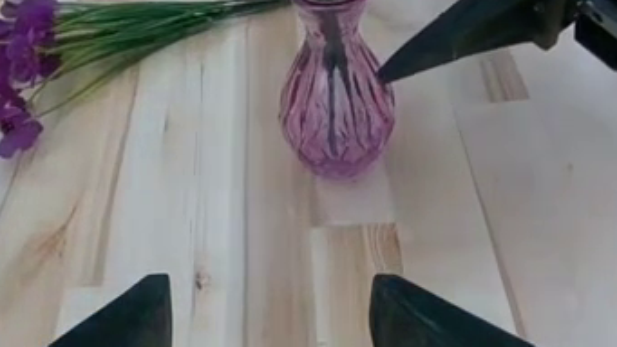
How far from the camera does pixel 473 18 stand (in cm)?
26.7

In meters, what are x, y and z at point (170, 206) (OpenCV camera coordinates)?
(-0.078, 0.019, 0.325)

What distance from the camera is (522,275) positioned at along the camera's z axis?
0.29 metres

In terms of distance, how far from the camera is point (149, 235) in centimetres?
31.3

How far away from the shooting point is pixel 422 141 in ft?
1.13

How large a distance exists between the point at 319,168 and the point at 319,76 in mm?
56

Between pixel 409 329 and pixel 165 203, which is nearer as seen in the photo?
pixel 409 329

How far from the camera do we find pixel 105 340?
7.4 cm

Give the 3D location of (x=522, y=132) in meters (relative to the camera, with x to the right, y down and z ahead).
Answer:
(0.115, -0.022, 0.345)

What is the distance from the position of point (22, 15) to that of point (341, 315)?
11.53 inches

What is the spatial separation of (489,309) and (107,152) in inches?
9.17

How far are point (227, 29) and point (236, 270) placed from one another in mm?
202

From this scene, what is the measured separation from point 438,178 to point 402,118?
0.159ft

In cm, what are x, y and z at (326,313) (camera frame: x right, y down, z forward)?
(0.8, 6.6, 27.9)

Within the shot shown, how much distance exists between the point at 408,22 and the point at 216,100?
0.465 ft

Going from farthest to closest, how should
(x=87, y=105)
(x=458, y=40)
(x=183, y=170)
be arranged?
(x=87, y=105) > (x=183, y=170) > (x=458, y=40)

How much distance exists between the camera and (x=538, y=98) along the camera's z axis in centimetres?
36.2

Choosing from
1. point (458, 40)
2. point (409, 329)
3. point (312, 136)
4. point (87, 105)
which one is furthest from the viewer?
point (87, 105)

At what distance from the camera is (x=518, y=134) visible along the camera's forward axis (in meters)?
0.34

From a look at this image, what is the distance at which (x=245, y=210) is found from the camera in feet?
1.05

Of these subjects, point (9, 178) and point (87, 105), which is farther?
point (87, 105)

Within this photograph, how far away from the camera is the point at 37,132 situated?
1.156 ft

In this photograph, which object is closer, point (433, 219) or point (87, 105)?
point (433, 219)
